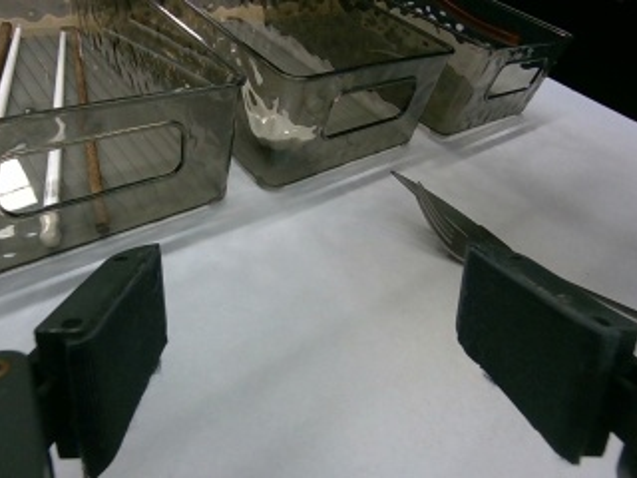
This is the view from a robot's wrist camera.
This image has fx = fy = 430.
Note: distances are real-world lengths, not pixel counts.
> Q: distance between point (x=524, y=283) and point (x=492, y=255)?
0.011 m.
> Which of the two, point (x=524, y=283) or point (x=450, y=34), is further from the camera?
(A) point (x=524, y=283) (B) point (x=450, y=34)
(B)
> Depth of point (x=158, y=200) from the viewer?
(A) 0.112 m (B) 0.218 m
(B)
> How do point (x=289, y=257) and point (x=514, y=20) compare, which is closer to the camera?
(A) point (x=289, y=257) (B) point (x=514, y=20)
(A)
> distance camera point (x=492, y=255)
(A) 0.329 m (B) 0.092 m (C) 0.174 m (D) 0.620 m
(B)
